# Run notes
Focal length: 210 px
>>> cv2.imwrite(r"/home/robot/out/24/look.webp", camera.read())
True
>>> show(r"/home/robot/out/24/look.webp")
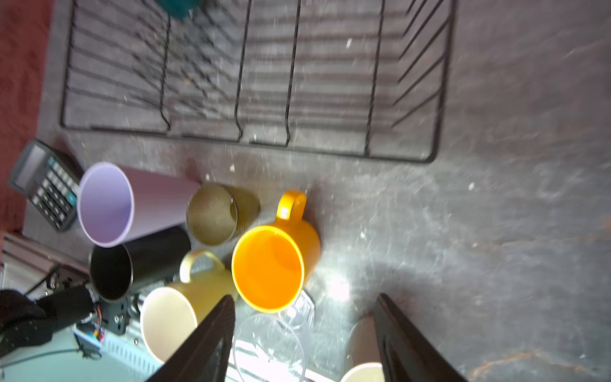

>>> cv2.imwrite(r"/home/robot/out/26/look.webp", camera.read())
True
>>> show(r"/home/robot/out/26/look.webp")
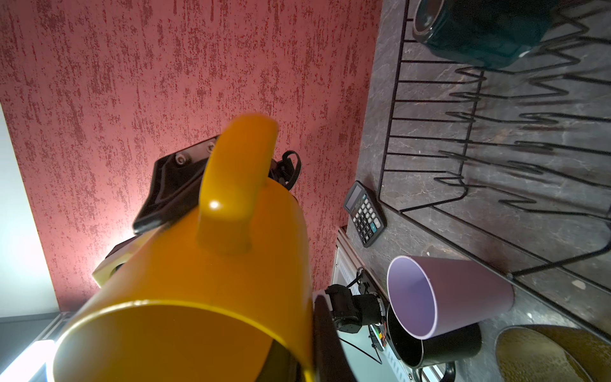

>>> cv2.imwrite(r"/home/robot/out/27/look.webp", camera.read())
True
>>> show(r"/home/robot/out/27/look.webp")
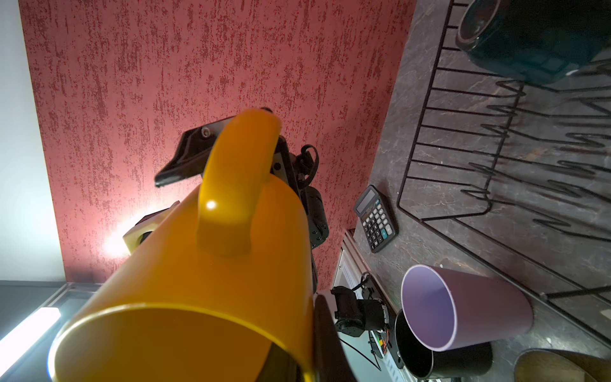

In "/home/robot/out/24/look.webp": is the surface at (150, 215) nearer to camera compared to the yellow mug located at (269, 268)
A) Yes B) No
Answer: A
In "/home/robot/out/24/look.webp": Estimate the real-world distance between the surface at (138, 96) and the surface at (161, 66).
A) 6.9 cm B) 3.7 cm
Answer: A
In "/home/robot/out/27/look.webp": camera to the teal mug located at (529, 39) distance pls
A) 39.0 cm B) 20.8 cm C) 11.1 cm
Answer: B
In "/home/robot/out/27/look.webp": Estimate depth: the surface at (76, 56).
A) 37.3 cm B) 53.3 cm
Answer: B
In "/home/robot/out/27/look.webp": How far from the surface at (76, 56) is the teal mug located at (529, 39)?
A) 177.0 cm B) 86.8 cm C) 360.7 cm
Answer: B
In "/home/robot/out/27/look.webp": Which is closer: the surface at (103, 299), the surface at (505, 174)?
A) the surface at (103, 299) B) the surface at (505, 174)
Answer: A
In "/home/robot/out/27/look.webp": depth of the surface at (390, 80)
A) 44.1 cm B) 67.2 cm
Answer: B
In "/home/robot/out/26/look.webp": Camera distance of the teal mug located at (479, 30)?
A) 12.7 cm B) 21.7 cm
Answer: B
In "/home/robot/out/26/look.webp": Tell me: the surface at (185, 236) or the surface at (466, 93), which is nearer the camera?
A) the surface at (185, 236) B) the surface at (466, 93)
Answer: A
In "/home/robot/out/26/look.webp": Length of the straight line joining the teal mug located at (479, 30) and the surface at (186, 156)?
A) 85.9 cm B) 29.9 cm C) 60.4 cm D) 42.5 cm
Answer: B
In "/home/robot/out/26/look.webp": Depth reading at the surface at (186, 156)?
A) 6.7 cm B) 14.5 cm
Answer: B
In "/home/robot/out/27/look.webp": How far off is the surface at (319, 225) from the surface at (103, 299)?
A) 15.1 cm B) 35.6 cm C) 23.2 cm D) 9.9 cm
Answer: C
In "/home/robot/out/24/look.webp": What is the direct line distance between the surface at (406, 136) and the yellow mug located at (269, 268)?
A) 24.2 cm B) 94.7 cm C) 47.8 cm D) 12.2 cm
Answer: A
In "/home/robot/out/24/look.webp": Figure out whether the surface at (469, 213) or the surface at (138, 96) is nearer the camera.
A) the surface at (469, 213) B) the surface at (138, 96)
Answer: A
